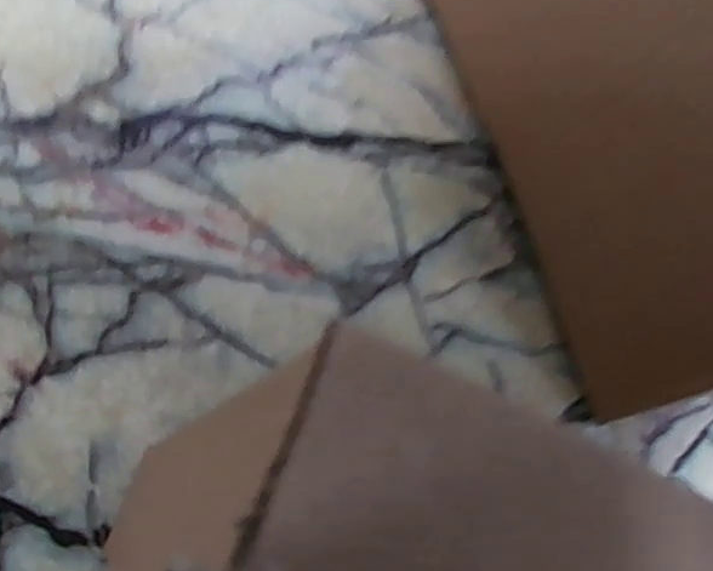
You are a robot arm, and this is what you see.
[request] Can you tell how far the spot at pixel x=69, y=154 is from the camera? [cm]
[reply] 27.7
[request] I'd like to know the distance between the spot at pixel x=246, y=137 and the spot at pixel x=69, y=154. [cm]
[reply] 6.9
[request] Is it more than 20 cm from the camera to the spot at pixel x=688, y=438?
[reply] Yes
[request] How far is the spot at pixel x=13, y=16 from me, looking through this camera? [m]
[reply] 0.284
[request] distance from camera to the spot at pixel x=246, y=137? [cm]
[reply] 30.9
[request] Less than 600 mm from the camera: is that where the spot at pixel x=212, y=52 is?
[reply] Yes
